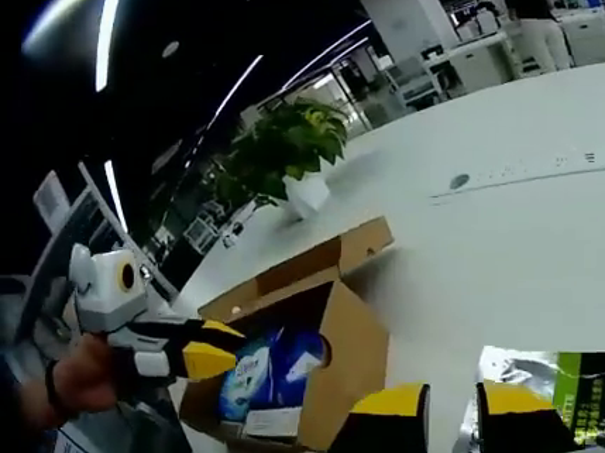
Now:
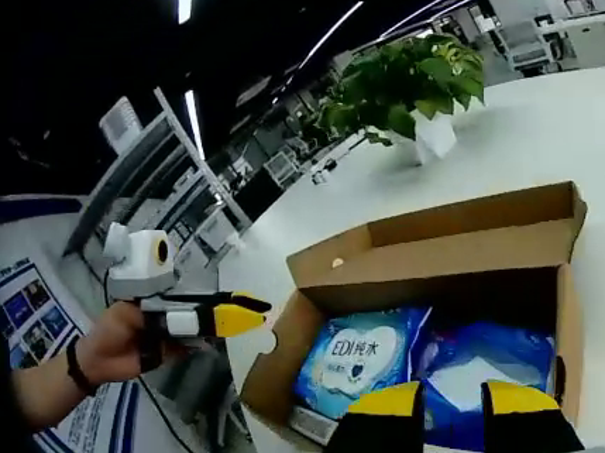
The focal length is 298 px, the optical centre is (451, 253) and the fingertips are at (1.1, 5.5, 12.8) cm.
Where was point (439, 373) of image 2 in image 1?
[292, 370]
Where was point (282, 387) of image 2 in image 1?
[210, 407]
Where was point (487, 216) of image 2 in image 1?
[322, 260]
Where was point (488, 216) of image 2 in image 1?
[323, 260]
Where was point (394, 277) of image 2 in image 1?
[253, 310]
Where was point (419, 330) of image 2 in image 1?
[275, 345]
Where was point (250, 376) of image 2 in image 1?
[184, 400]
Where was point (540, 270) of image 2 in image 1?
[323, 288]
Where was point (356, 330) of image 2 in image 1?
[249, 355]
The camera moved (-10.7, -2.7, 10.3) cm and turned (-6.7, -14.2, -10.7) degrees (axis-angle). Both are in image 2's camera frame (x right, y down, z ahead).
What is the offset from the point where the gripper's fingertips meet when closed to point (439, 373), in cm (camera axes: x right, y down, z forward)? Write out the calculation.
Same point in image 1: (292, 370)
Lens distortion: too large to triangulate
Depth by eye: about 19.9 cm
Right of the camera: about -0.8 cm
Down from the camera: about 8.5 cm
From the fingertips = (right, down, depth) - fingertips = (-0.8, 8.5, 19.9) - (1.1, 5.5, 12.8) = (-1.9, 3.0, 7.1) cm
Would closing now pinch that exact spot? no
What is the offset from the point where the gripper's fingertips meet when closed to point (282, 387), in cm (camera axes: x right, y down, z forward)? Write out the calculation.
Same point in image 1: (210, 407)
Lens distortion: too large to triangulate
Depth by eye: about 26.3 cm
Right of the camera: about -18.4 cm
Down from the camera: about 14.6 cm
From the fingertips = (right, down, depth) - fingertips = (-18.4, 14.6, 26.3) - (1.1, 5.5, 12.8) = (-19.5, 9.1, 13.5) cm
Would closing now pinch that exact spot? no
